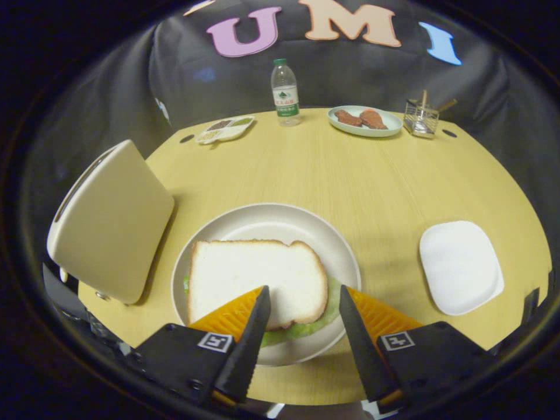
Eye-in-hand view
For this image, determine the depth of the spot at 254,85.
604 mm.
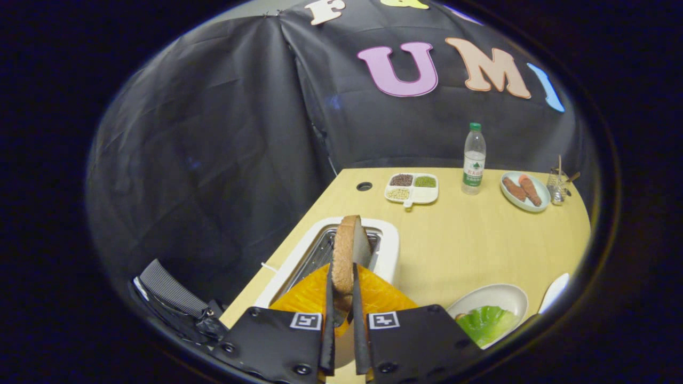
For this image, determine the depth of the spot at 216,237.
551 mm.
